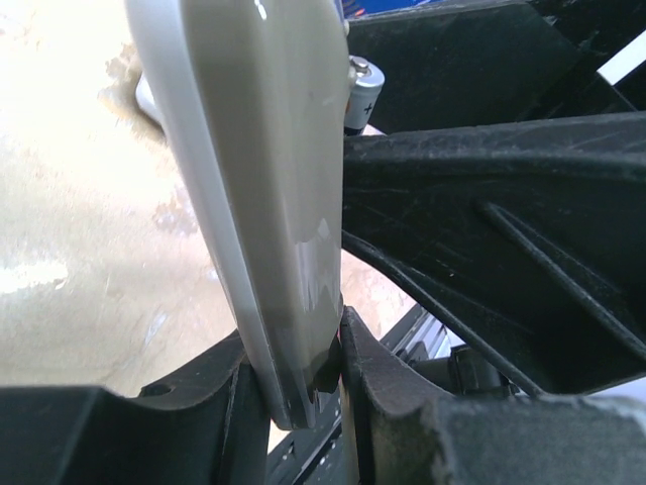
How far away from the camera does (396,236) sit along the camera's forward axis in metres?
0.075

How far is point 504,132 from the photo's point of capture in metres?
0.064

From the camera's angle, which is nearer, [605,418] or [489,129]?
[605,418]

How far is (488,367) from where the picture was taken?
0.490 m

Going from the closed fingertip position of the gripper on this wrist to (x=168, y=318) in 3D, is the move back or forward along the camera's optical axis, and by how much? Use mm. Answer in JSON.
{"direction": "forward", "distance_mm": 100}

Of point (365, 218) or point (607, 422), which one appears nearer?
point (607, 422)

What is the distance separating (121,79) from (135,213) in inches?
3.81

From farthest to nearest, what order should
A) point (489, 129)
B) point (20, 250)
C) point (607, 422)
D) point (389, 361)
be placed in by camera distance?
point (20, 250), point (389, 361), point (489, 129), point (607, 422)

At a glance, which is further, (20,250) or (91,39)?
(91,39)

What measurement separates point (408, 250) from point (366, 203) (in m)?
0.014

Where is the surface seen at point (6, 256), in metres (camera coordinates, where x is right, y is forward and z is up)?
(-0.149, 0.180, -0.005)

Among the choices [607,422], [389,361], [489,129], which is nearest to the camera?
[607,422]

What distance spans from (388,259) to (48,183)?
0.678ft

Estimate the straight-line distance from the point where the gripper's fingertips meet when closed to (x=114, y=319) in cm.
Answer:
13.2

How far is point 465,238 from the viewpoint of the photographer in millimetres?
73

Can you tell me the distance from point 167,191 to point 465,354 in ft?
1.379

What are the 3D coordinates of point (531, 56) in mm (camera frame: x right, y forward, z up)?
(55, 105, 51)

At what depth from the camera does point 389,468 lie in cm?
5.1

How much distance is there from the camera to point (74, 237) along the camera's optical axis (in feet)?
0.687

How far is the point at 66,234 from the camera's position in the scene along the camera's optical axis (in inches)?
8.12

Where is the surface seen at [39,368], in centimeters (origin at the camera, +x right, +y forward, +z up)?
(-13.4, 17.9, -5.6)

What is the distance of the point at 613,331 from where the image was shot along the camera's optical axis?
79mm

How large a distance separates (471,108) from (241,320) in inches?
3.60

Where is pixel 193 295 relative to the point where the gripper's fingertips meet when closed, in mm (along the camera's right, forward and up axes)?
(-86, 123, -10)

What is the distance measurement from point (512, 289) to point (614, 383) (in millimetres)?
29

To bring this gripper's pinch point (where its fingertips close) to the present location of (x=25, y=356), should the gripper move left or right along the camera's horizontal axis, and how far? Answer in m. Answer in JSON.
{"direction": "left", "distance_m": 0.129}

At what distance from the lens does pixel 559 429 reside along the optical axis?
32mm
